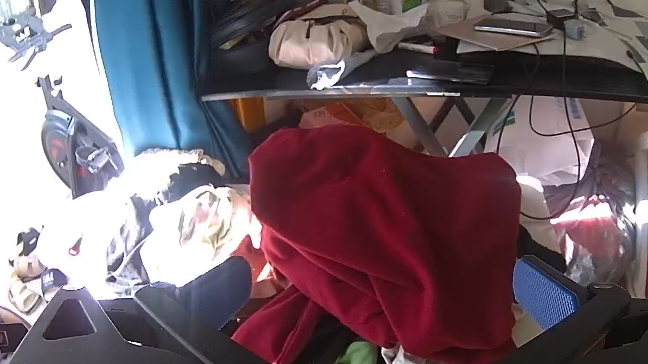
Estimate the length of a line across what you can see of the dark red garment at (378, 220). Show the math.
Real size: about 26.3 cm
Opposite edges: (373, 342), (383, 137)
Size in pixels = sqrt((383 - 373)^2 + (342 - 137)^2) = 205 px
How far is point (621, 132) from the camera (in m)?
1.211
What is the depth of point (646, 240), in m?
1.045
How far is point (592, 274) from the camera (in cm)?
101.0
